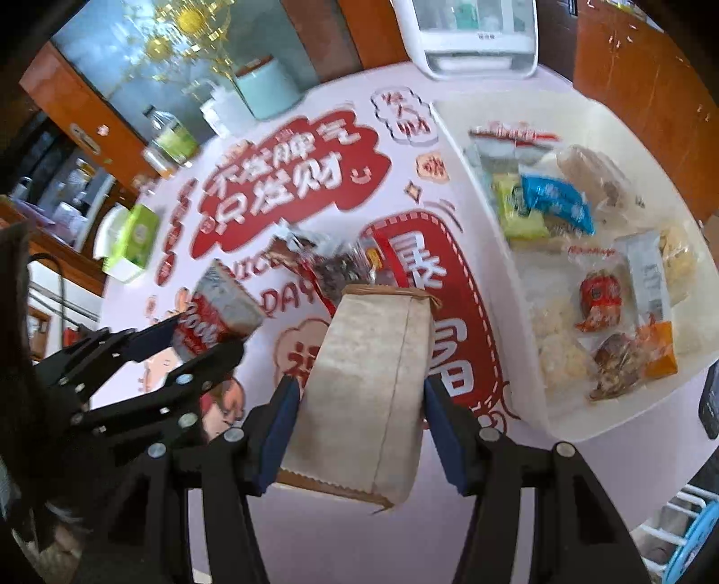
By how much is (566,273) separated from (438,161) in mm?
203

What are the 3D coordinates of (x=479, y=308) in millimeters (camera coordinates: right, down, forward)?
(103, 0, 221)

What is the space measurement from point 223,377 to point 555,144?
31.0 cm

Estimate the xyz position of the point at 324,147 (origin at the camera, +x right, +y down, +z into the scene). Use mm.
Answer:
(-54, -245, 360)

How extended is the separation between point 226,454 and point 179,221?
1.650ft

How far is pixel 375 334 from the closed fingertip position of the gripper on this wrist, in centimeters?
2.6

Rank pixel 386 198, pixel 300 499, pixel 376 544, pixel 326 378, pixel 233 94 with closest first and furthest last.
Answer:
pixel 326 378, pixel 376 544, pixel 300 499, pixel 386 198, pixel 233 94

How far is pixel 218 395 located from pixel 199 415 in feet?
0.645

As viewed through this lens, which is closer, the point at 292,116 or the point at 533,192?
the point at 533,192

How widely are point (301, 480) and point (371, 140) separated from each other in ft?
1.301

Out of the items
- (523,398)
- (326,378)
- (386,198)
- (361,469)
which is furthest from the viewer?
(386,198)

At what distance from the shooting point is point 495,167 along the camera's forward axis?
221mm

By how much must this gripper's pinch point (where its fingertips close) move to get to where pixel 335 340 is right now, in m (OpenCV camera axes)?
(-0.014, -0.021, 0.010)

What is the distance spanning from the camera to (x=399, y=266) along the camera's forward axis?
250 millimetres

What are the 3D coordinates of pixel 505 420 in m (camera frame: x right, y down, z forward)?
(0.115, 0.089, 0.184)

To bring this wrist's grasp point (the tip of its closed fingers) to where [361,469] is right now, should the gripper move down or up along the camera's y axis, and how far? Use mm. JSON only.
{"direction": "down", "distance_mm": 27}

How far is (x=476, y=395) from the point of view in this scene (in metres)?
0.198

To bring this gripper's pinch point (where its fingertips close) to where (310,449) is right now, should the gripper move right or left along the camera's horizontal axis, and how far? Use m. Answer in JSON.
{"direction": "left", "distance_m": 0.022}

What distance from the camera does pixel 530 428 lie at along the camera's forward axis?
175 millimetres

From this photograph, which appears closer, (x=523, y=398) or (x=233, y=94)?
(x=523, y=398)

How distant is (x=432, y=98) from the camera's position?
34.9cm

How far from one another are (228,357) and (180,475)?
0.275 ft

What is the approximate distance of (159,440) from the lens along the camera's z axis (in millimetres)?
74

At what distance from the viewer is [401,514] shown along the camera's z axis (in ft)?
0.584

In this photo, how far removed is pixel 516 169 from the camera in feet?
0.682

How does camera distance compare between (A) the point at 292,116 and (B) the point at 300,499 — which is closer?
(B) the point at 300,499

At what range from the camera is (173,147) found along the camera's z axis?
1.455ft
